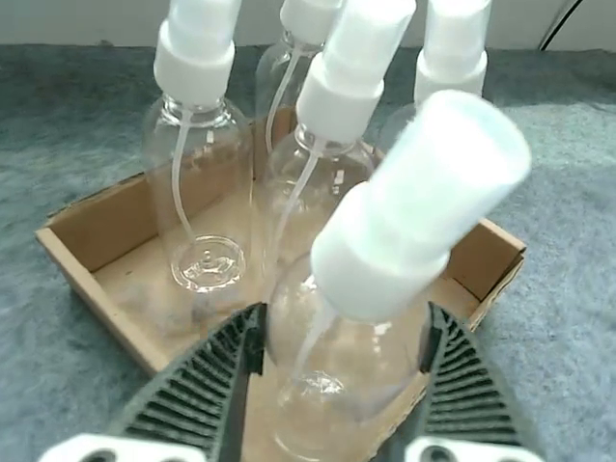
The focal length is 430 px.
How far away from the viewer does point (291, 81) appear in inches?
7.37

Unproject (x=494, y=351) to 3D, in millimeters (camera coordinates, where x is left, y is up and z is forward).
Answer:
(-90, -58, 209)

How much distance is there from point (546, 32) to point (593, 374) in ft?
1.168

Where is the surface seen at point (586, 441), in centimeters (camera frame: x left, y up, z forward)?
(-12.0, -9.1, 18.4)

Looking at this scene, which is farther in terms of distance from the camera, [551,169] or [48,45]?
[48,45]

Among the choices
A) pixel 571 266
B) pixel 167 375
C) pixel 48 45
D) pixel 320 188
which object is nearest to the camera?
pixel 167 375

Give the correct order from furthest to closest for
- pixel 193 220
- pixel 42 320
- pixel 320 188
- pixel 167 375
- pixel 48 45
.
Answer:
1. pixel 48 45
2. pixel 42 320
3. pixel 193 220
4. pixel 320 188
5. pixel 167 375

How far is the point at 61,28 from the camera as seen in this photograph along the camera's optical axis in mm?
341

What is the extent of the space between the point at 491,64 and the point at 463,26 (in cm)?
32.8

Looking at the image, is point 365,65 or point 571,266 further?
point 571,266

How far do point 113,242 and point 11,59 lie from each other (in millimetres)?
221

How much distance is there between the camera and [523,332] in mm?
218

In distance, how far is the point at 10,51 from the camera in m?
0.335

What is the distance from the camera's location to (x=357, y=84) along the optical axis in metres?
0.117

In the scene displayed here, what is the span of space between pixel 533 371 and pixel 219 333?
16.8 centimetres

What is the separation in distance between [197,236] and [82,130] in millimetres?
156

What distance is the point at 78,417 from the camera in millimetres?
171

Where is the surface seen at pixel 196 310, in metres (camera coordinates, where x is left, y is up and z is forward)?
(0.051, -0.037, 0.202)

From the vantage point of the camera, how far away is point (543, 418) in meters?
0.190

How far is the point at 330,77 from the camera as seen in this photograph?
0.119 m

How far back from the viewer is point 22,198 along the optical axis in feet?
0.795

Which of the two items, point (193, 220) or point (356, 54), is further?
point (193, 220)

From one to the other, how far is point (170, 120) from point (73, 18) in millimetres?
265
